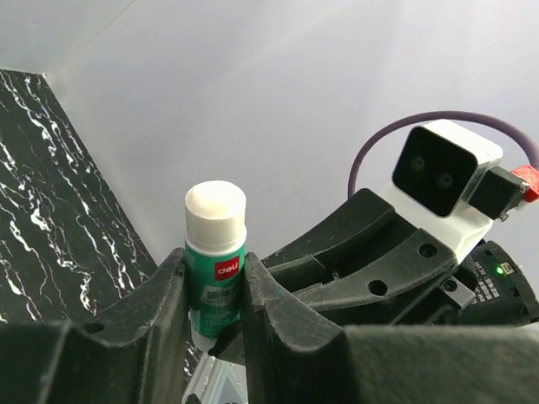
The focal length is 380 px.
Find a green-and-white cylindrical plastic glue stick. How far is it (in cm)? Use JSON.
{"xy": [215, 198], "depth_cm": 10.5}
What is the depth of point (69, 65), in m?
0.829
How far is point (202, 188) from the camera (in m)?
0.108
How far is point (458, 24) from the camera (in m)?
0.643
